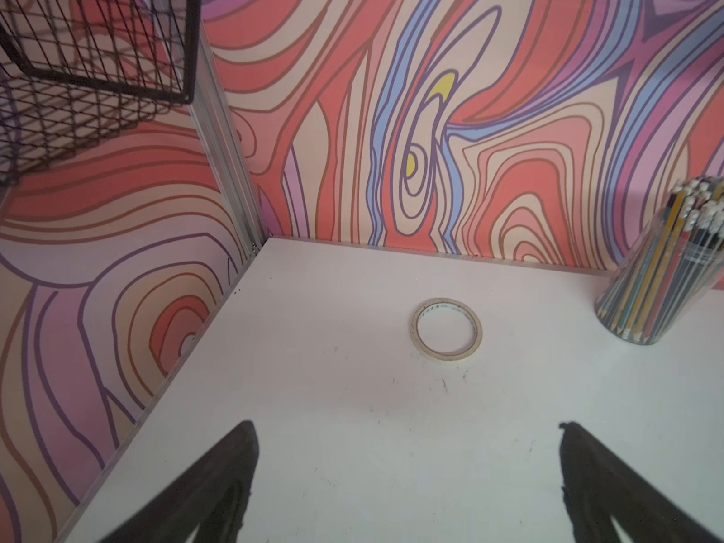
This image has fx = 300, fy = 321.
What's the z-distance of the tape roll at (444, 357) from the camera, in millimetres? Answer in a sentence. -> I'd say 360 mm.
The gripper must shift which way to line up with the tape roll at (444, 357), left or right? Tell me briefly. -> Right!
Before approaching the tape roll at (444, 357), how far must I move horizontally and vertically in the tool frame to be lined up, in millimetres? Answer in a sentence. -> It's 48 mm right and 164 mm down in the gripper's frame.
